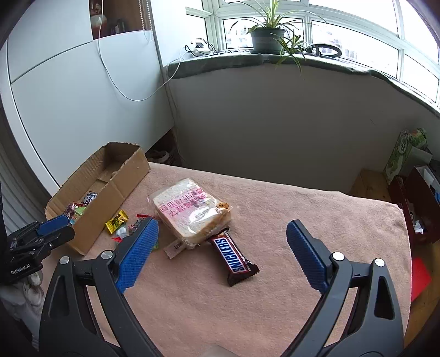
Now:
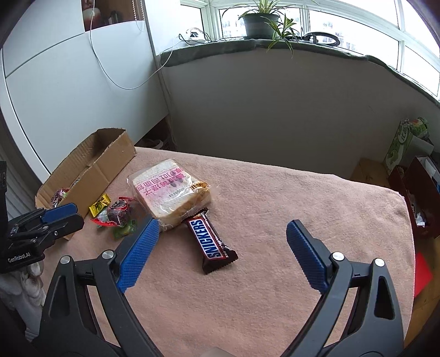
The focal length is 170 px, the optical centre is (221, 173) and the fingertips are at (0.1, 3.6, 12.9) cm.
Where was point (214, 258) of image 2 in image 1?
[239, 271]
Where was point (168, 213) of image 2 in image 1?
[195, 233]
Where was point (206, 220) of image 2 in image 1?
[230, 238]
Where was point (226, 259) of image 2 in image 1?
[249, 272]
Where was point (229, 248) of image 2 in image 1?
[252, 263]
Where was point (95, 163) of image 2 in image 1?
[111, 180]
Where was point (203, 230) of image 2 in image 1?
[228, 248]
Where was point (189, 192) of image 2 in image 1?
[214, 213]
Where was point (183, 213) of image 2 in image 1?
[208, 232]
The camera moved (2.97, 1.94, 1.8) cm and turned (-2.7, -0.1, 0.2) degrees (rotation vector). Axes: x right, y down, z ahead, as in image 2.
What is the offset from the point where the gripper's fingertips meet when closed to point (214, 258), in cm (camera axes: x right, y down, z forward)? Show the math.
Match in image 1: (239, 271)
Lens distortion: too large to triangulate
Depth by eye ≈ 17.0 cm
Right of the camera ≈ -0.7 cm
Down from the camera ≈ 9.3 cm
From the fingertips = (right, down, depth) − fingertips = (-0.7, 9.3, 17.0) − (0.1, 3.6, 12.9) = (-0.8, 5.7, 4.1) cm
Between the fingers? no
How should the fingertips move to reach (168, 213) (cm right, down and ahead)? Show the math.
Match in image 1: (195, 233)
Lens distortion: small
Without the rotation = (195, 233) rotated by (2.7, 0.1, -0.2) degrees = (196, 224)
Shift in x = 196 − 168 = 28 px
Pixels from centre = 196 − 221 = -25 px
Depth = (focal length × move right − pixels from centre × move ahead) / shift = (170 × 2.97 − (-25) × 1.8) / 28 = (504.9 − (-45)) / 28 = 549.9 / 28 = 19.6 cm
Right of the camera ≈ -6.4 cm
Down from the camera ≈ 4.9 cm
From the fingertips = (right, down, depth) − fingertips = (-6.4, 4.9, 19.6) − (0.1, 3.6, 12.9) = (-6.5, 1.3, 6.7) cm
Between the fingers? no
